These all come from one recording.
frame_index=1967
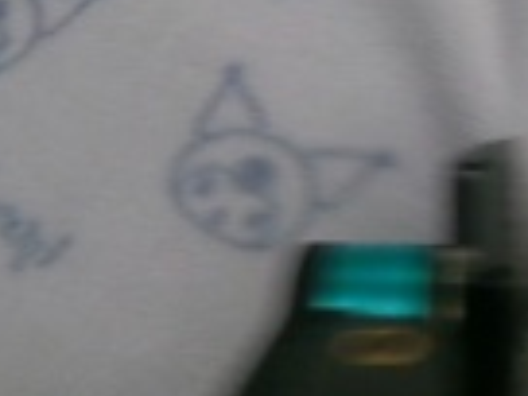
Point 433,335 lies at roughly 2.7 inches from the camera.
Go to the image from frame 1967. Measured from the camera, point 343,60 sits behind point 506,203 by 1.8 inches.
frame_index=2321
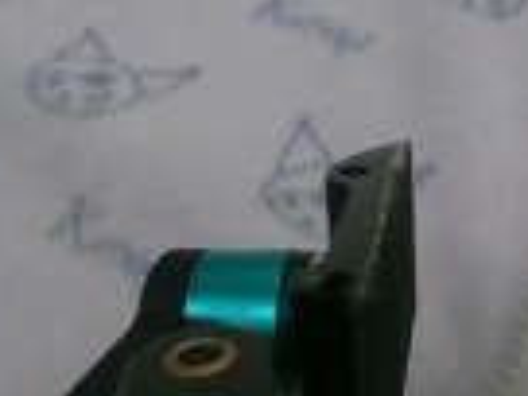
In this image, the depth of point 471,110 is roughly 6.0 inches.
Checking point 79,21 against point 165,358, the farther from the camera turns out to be point 79,21.
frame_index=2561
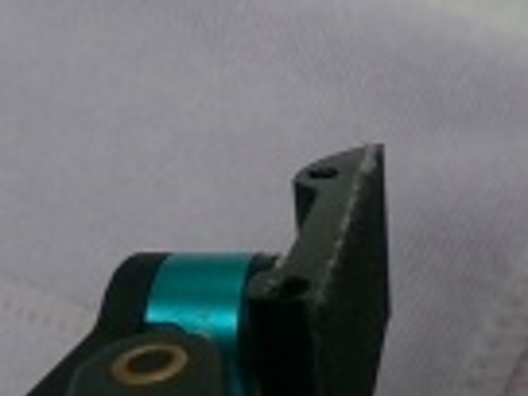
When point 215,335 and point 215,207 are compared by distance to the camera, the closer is point 215,335.
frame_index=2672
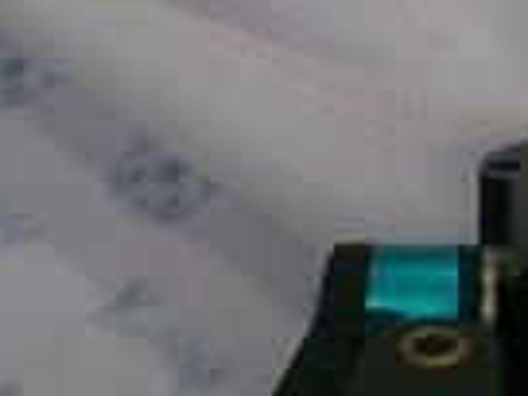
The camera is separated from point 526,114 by 5.5 inches.
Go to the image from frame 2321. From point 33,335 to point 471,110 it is 3.3 inches.
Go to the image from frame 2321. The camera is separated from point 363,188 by 3.6 inches.
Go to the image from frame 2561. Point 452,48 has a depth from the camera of 5.8 inches.
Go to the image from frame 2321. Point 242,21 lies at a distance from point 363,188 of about 3.9 inches.
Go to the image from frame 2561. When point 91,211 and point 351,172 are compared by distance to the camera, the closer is point 351,172.
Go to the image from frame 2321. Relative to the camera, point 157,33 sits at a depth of 7.3 inches.
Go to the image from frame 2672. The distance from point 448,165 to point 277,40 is 2.1 inches.
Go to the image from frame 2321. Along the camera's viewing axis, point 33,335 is 5.8 inches out.
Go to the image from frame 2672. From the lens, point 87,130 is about 7.5 inches away.
